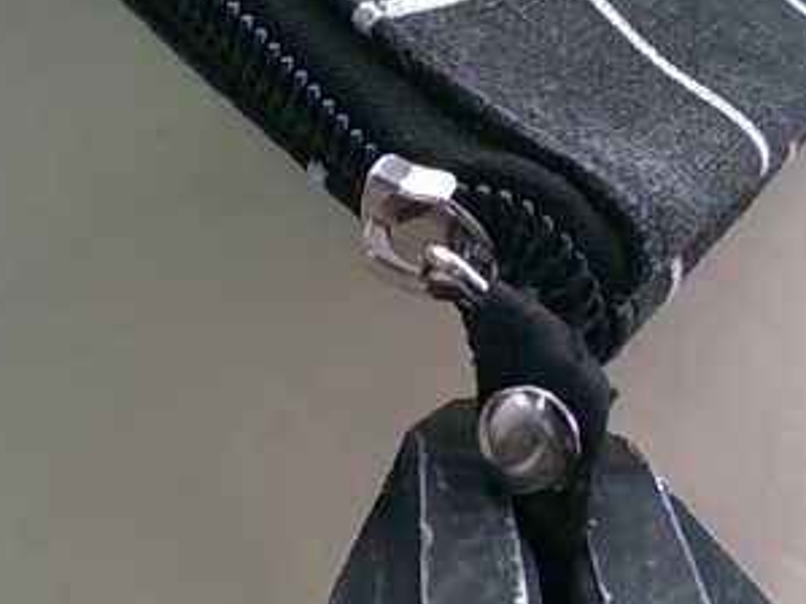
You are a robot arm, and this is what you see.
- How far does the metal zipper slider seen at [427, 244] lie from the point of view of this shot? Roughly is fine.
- 9 centimeters.
